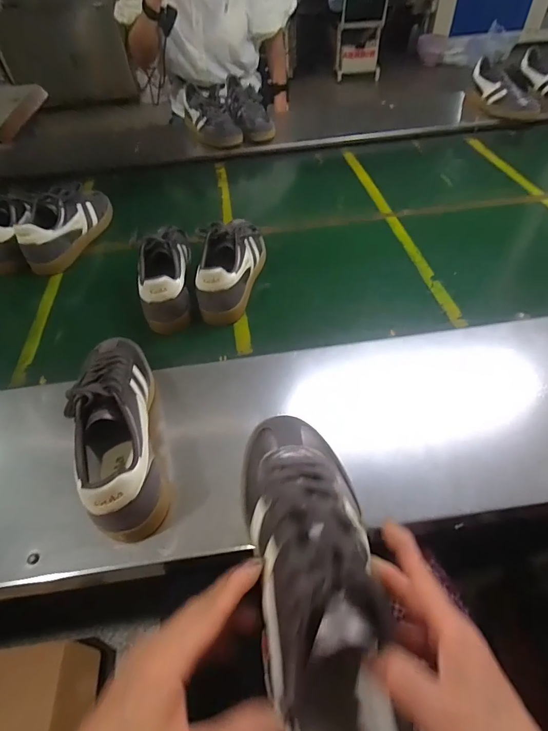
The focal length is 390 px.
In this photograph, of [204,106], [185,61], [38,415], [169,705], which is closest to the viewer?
[169,705]

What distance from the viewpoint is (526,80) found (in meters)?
1.209

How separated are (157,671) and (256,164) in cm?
125.2

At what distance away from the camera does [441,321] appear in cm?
66.2

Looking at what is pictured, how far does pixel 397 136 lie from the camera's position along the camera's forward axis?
114.8 centimetres

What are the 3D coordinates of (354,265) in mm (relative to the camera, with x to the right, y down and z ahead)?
(163, -201, 789)

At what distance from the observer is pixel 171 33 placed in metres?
1.180

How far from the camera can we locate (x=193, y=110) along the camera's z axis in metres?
1.139

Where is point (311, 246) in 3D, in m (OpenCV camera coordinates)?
(0.078, -0.250, 0.820)

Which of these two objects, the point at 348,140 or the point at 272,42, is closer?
the point at 348,140

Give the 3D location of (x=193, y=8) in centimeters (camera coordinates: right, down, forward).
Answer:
(-24.4, -107.9, 118.1)

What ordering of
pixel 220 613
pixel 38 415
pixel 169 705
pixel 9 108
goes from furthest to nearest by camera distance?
pixel 9 108 → pixel 38 415 → pixel 220 613 → pixel 169 705

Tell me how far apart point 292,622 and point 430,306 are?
585mm

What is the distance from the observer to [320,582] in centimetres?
22.8

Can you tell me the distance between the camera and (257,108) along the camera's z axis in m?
1.135

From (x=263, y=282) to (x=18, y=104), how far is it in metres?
1.479

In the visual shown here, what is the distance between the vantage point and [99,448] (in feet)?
1.526

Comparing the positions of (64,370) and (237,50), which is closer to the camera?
(64,370)

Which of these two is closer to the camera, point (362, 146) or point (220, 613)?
point (220, 613)

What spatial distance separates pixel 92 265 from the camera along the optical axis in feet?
2.767

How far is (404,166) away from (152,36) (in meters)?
0.860

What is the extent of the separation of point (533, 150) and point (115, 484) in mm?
1447

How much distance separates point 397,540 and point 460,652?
2.77 inches
